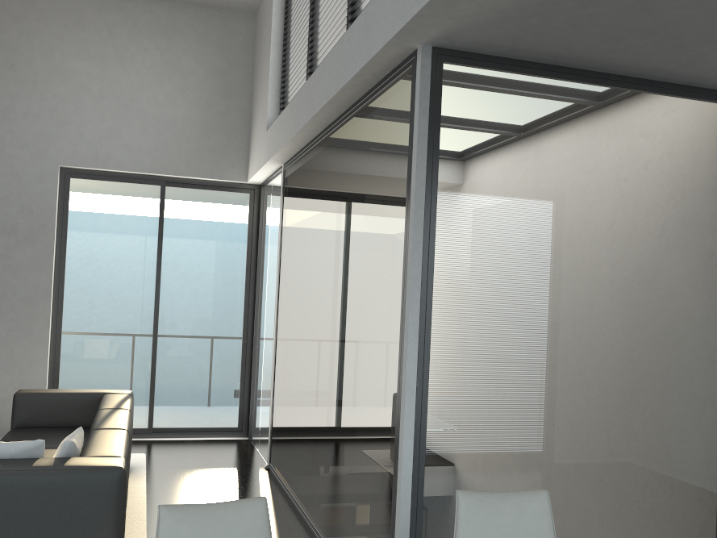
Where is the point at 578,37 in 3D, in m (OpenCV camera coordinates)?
(0.93, -0.98, 3.06)

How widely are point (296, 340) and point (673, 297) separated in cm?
281

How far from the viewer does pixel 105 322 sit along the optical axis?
7.19 meters

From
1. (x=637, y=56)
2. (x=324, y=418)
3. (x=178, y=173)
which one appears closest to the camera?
(x=637, y=56)

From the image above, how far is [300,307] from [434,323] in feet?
7.58

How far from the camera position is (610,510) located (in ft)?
11.4

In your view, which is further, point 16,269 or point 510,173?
point 16,269

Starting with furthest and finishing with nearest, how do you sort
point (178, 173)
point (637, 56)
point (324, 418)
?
point (178, 173)
point (324, 418)
point (637, 56)

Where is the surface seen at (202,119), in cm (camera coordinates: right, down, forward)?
(-161, -154, 742)

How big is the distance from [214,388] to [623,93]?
5.32 m

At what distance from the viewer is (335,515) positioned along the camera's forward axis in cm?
416

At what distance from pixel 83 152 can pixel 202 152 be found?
1164 mm

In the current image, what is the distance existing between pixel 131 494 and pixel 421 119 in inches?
145

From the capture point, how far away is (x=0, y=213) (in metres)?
6.84

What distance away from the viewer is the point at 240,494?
5427 mm

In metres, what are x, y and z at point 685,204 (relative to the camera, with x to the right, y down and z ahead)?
(1.65, -0.32, 3.62)

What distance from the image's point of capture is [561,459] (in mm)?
3391

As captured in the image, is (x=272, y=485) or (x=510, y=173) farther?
(x=272, y=485)

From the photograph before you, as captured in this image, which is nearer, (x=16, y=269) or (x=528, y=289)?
(x=528, y=289)

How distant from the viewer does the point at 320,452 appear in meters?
4.57

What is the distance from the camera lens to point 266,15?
269 inches

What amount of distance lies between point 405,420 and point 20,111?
18.3ft

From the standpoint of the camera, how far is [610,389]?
347 centimetres
